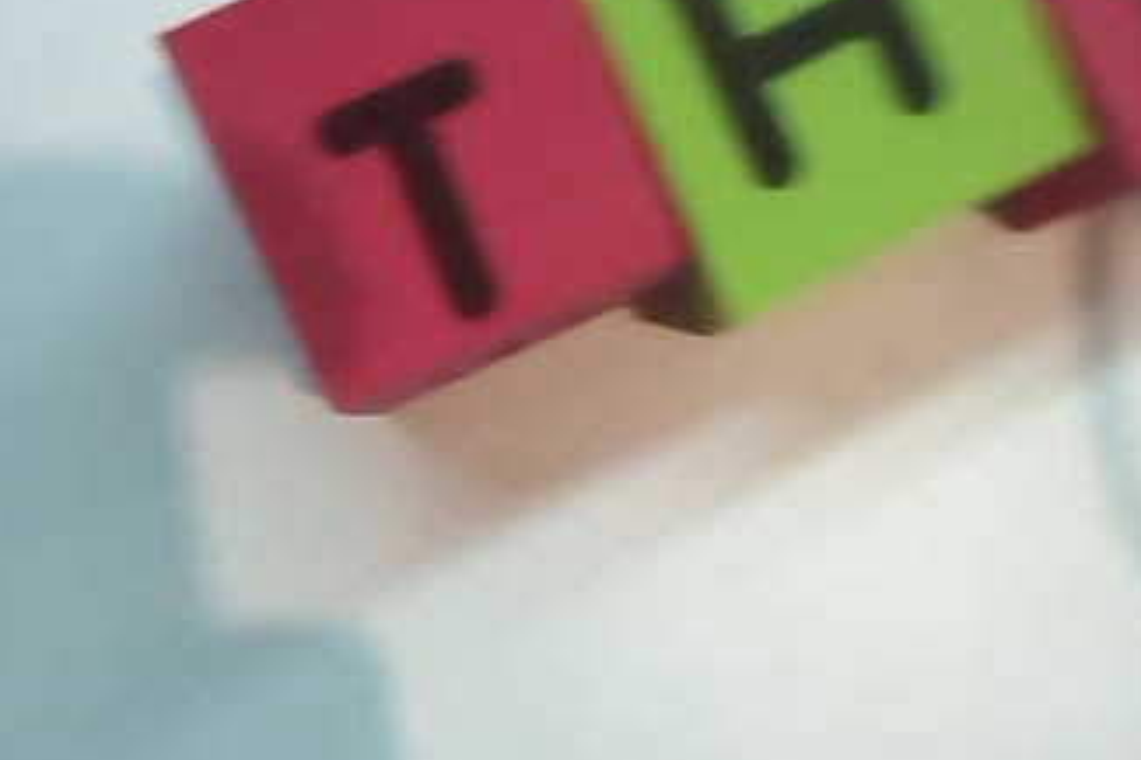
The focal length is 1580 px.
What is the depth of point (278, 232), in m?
0.199
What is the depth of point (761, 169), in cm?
20.1
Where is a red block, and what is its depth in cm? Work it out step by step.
Position in the image: (435, 162)
Opposite edges: (252, 231), (609, 69)
Span in pixels = √((609 - 252)² + (231 - 69)²) = 392 px
Physical span ≈ 4.9 cm
Depth = focal length · physical span / span in pixels = 1580 · 4.9 / 392 = 19.8 cm
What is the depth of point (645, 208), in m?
0.200
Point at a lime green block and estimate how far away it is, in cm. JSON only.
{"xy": [880, 169], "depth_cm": 20.2}
